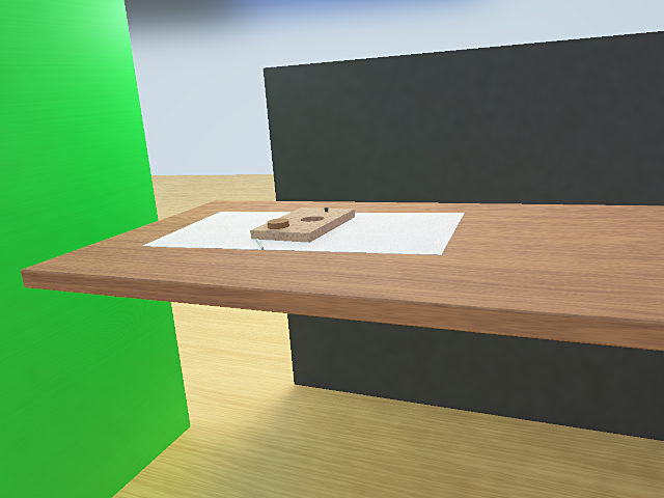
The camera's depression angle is 16°.
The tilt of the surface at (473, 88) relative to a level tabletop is 90°.
